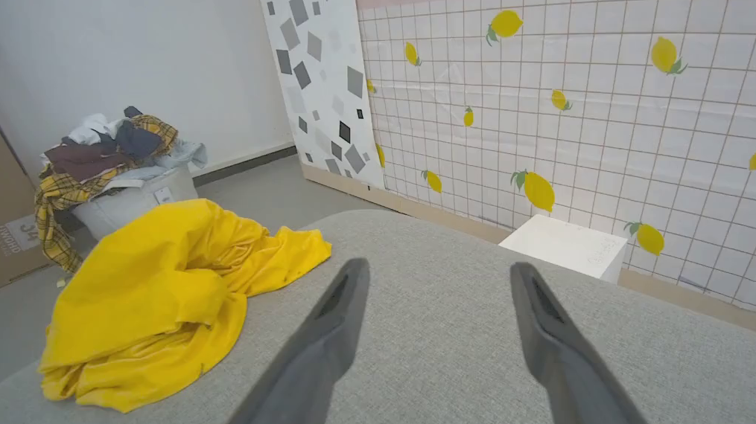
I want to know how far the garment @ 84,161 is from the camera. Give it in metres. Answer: 1.005
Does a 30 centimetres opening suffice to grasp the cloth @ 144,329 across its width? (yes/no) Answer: Yes.
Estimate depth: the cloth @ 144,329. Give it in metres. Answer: 0.273
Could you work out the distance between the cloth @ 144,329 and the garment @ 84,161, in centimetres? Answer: 109.2
